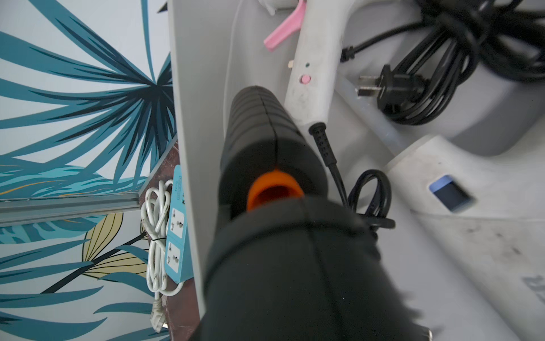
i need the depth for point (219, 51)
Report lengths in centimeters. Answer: 21.1 cm.
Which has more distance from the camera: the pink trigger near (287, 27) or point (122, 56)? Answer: Point (122, 56).
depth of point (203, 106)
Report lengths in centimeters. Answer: 18.2 cm.
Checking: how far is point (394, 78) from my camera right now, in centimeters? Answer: 13.0 cm.
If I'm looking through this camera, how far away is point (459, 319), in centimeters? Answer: 12.6 cm.
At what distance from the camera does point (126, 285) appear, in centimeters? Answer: 40.0 cm.
